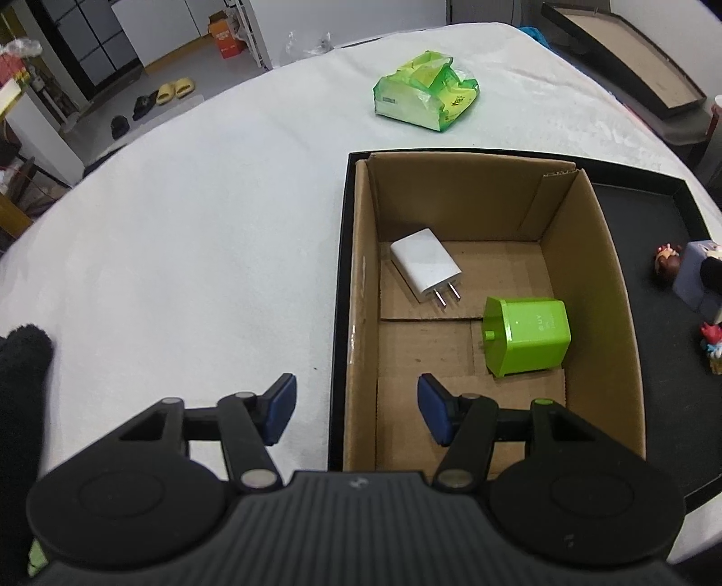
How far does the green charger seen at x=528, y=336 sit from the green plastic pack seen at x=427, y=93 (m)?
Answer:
0.283
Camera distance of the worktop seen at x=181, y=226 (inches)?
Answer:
13.4
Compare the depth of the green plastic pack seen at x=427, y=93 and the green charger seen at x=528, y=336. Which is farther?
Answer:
green plastic pack
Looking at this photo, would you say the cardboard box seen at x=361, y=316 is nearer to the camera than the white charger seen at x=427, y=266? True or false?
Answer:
true
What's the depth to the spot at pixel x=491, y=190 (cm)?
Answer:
20.9
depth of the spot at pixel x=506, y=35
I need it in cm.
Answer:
43.6
